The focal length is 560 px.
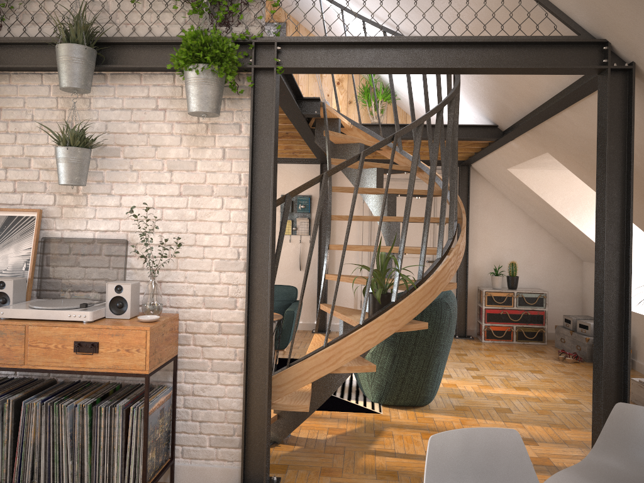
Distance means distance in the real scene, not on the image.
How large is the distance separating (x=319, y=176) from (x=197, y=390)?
1.42 metres

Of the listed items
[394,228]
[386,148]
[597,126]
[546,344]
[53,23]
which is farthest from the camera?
[546,344]

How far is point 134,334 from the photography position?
2745mm

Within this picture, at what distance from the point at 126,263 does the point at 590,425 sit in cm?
362

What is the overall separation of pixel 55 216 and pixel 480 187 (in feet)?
19.2

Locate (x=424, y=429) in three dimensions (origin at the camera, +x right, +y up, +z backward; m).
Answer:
(0.75, -1.56, -4.09)

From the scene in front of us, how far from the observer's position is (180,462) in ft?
10.4

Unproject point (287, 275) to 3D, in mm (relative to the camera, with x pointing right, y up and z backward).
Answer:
(-496, -814, -7916)

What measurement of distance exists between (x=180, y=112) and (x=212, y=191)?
1.61 ft

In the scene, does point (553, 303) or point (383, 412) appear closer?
point (383, 412)

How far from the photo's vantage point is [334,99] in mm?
7855

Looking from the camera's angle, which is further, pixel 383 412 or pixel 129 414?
pixel 383 412

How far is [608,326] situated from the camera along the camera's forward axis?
2.97 m

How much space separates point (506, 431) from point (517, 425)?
2821 mm

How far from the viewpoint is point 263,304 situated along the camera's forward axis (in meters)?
3.12

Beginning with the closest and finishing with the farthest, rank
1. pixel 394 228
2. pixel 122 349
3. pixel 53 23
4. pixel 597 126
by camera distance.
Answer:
1. pixel 122 349
2. pixel 597 126
3. pixel 53 23
4. pixel 394 228

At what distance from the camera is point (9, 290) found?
2.99 meters

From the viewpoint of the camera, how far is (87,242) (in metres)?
3.23

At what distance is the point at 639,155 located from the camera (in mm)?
3768

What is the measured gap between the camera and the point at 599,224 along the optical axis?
3003mm

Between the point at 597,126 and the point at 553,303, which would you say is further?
the point at 553,303

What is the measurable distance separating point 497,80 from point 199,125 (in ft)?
8.31

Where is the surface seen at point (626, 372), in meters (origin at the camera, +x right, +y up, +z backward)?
(1.60, -0.81, -2.93)
